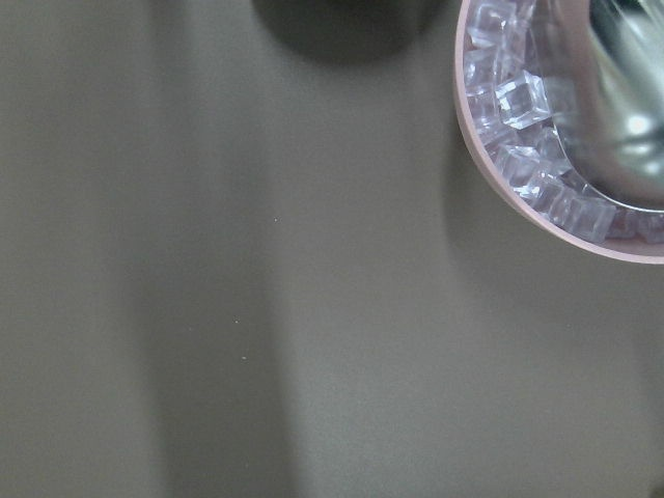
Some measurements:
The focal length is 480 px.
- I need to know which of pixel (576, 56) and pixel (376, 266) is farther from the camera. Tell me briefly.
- Pixel (376, 266), I'd say.
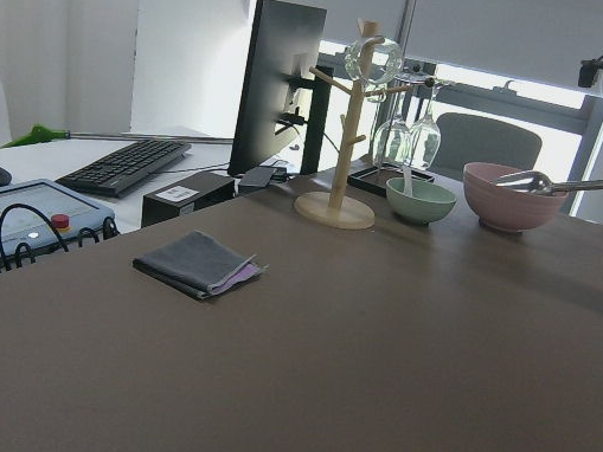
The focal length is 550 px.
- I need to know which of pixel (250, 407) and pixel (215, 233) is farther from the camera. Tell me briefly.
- Pixel (215, 233), I'd say.
